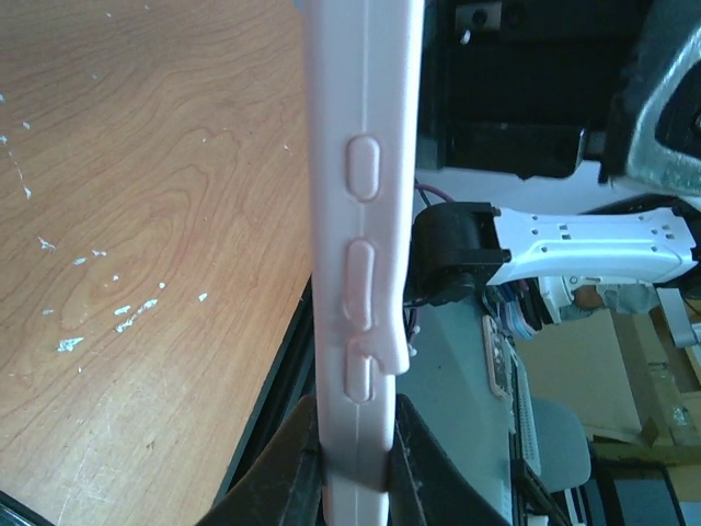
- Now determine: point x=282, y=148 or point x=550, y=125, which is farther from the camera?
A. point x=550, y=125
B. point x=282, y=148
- B
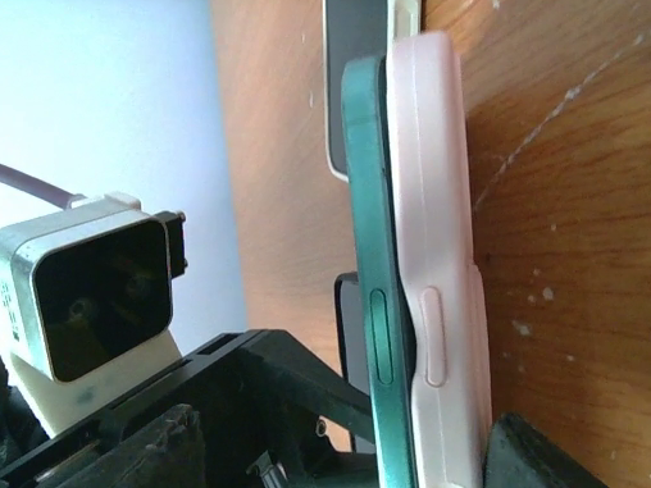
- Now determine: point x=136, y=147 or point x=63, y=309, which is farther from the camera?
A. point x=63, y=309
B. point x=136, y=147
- B
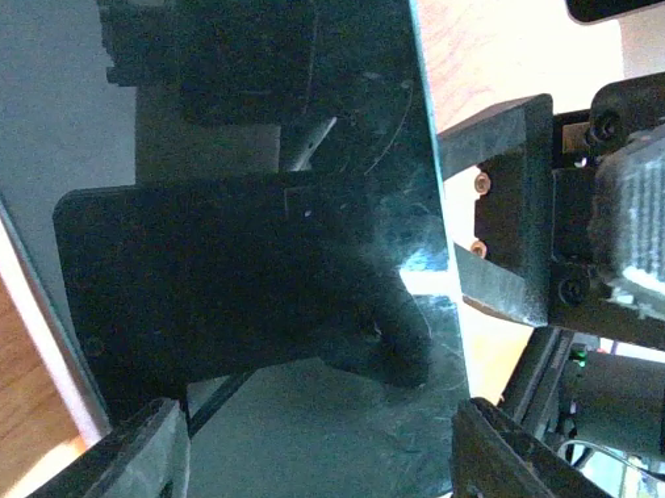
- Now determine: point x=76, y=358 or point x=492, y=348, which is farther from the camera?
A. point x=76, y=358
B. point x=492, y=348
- B
